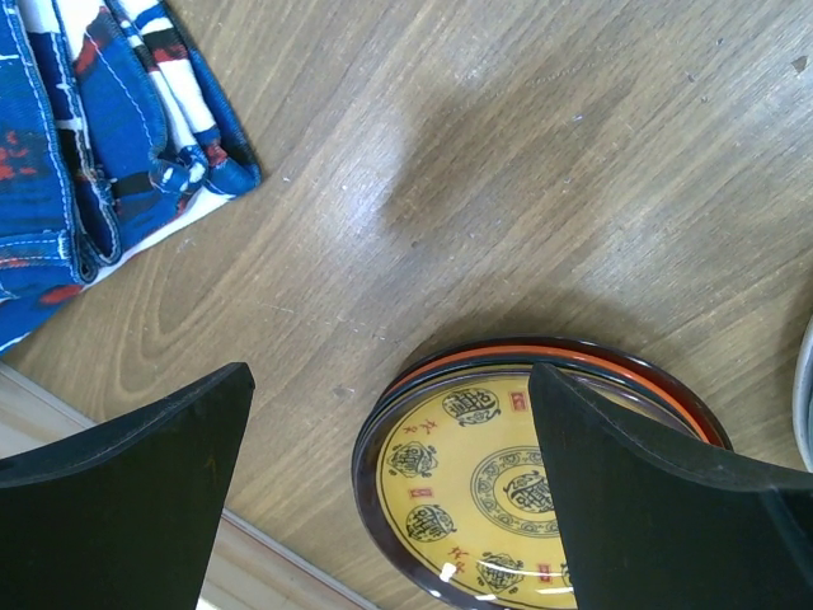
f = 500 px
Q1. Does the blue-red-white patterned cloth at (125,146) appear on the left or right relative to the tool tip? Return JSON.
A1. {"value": "left"}

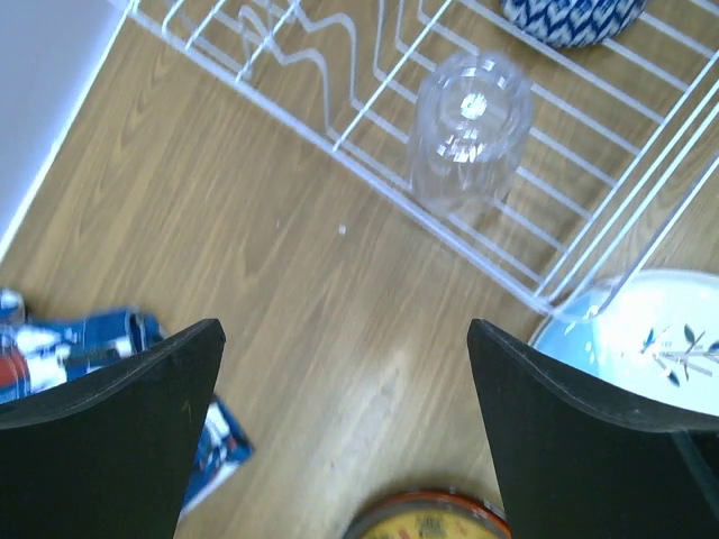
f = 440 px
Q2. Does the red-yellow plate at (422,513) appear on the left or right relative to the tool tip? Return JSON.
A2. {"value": "right"}

